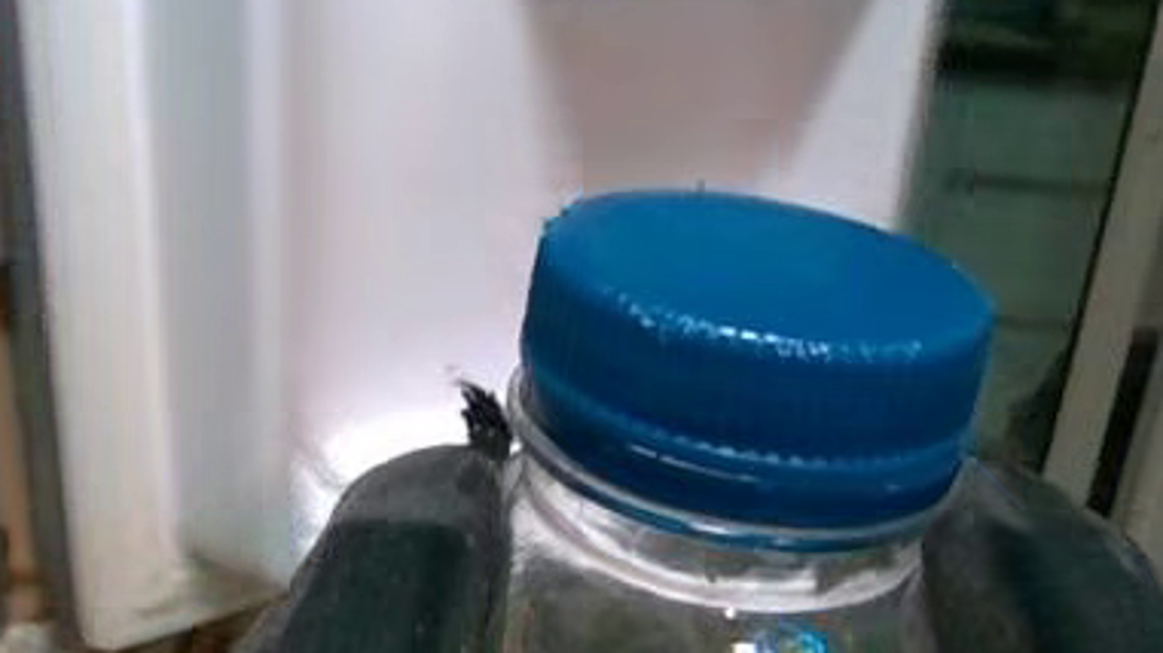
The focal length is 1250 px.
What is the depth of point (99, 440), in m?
0.386
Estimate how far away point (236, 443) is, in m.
0.407
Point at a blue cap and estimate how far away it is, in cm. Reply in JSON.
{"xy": [746, 358], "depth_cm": 6.8}
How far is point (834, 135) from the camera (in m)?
0.528
